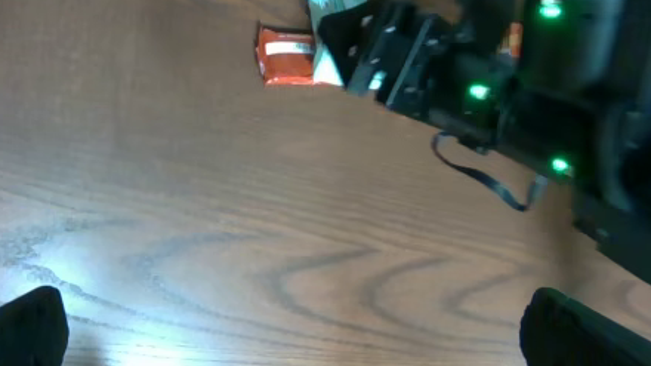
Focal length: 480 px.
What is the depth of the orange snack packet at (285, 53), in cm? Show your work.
Actual span ~ 4.3 cm
Endpoints: (285, 33), (285, 83)
Apparent span = 83 - 33 = 50 px
Distance = focal length * actual span / apparent span = 480 * 4.3 / 50 = 41.3 cm
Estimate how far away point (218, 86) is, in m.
0.403
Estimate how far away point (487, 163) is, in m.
0.493
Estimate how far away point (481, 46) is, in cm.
31.0
